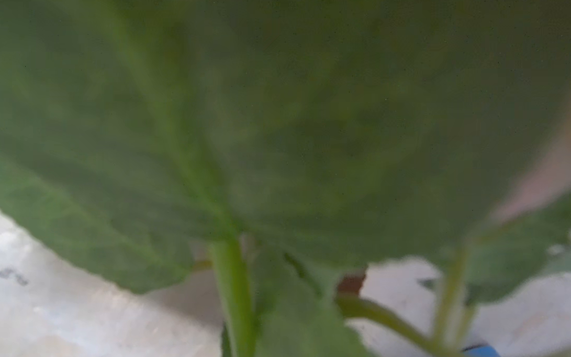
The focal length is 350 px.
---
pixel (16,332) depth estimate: 70 mm.
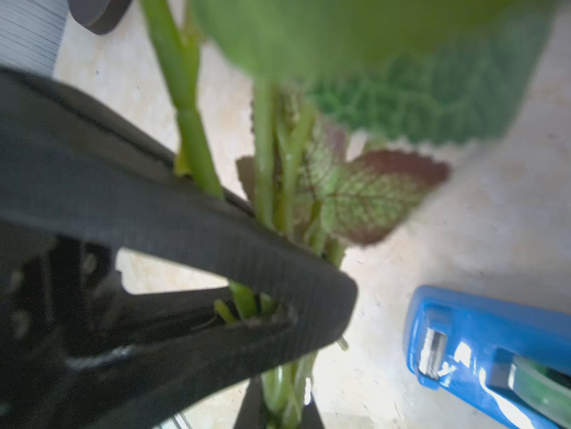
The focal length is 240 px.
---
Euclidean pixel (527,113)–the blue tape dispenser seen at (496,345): 127 mm.
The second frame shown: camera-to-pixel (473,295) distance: 157 mm.
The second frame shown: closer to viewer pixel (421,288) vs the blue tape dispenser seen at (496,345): The blue tape dispenser seen at (496,345).
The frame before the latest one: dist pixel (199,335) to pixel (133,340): 18 mm.
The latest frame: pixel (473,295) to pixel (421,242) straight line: 42 mm.
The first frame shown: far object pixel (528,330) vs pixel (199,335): Pixel (528,330).
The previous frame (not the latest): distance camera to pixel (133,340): 85 mm.
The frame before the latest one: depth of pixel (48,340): 75 mm.
